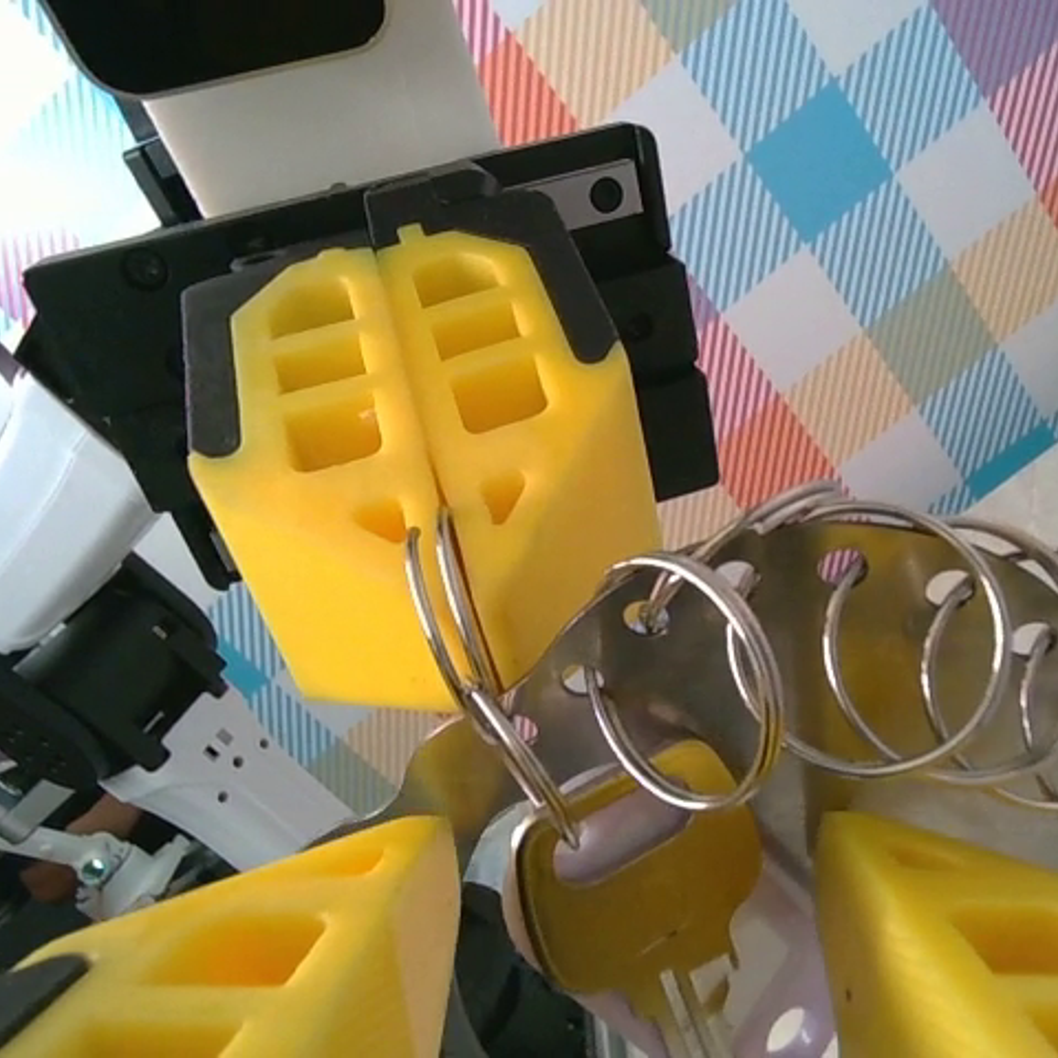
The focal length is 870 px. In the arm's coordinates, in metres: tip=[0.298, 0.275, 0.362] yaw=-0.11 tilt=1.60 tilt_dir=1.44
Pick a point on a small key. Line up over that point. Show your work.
Small key: pixel (627, 931)
Spot straight below the gripper: (633, 858)
Offset right in the image ≈ -0.007 m
Offset up in the image ≈ -0.001 m
Image right, in the arm's axes = (cos(yaw), sin(yaw)) = (cos(-0.11), sin(-0.11)) = (0.994, -0.110)
Image up, in the arm's axes = (-sin(yaw), cos(yaw)) = (0.110, 0.994)
Move = offset right × image right + offset up × image up = -0.007 × (0.994, -0.110) + (-0.001) × (0.110, 0.994) = (-0.007, 0.000) m
Target = tip + move = (0.298, 0.275) + (-0.007, 0.000) = (0.291, 0.275) m
Distance to move = √((-0.007)² + 0.000²) = 0.007 m
Lined up already (within 0.02 m)? 0.007 < 0.02, so yes
